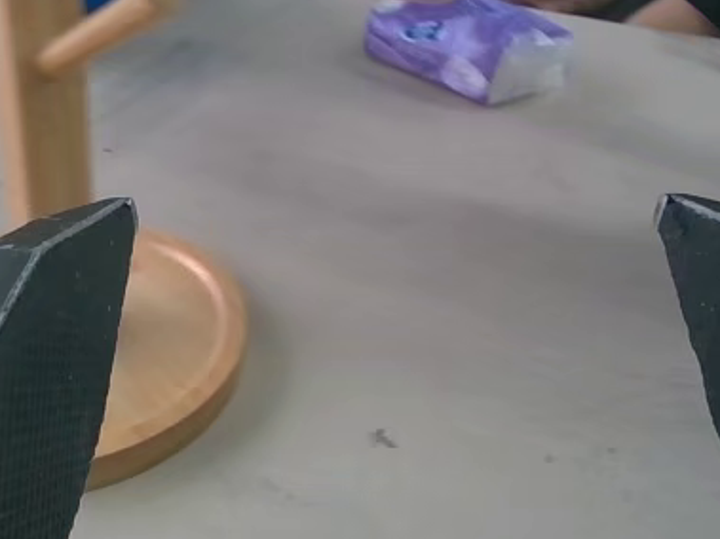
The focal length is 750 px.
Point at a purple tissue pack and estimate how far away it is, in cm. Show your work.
Pixel: (464, 46)
Endpoints: (372, 9), (560, 75)
Size in the image = √((560 − 372)² + (75 − 9)²) = 199 px
Actual size ≈ 14.4 cm
Distance from the camera = focal length × actual size / size in the image = 750 × 14.4 / 199 = 54.3 cm
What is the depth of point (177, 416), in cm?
21.9
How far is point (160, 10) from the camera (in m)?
0.154
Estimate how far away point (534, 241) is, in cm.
34.5
